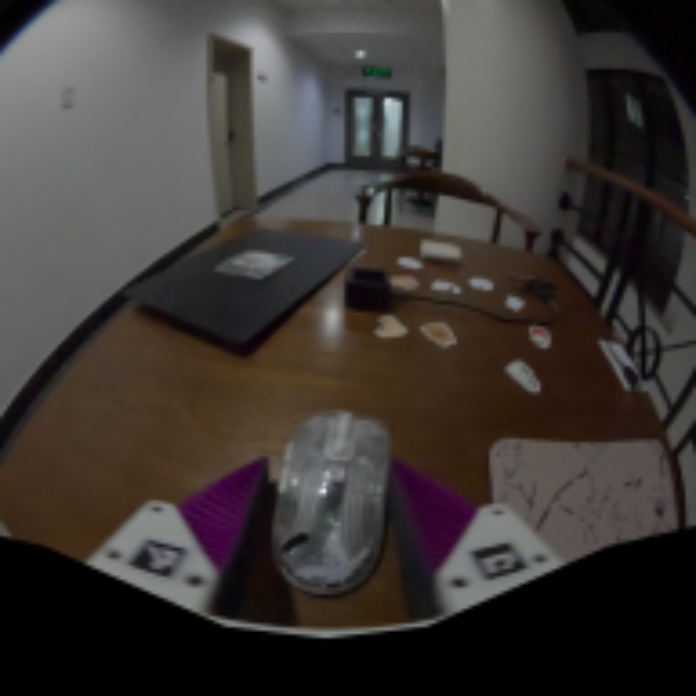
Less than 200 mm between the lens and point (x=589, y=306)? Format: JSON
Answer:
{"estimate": false}
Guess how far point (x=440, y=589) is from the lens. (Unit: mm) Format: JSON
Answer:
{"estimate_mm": 69}
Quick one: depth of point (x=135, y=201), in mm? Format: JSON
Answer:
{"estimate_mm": 1606}
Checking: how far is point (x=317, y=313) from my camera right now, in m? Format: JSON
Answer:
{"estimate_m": 0.356}
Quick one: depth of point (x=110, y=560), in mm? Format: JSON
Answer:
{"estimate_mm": 60}
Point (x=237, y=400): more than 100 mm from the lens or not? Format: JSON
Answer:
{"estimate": true}
